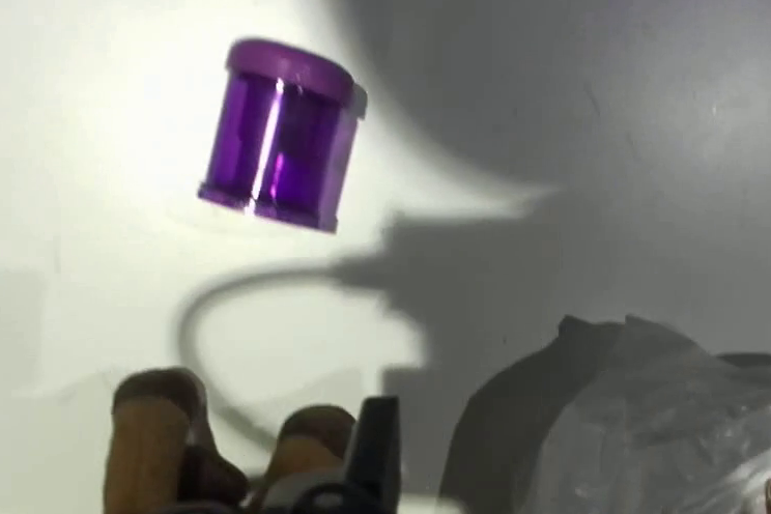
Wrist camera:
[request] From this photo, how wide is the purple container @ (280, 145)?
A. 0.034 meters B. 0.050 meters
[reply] B.
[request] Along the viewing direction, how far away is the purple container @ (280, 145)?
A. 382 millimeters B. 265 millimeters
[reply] B.
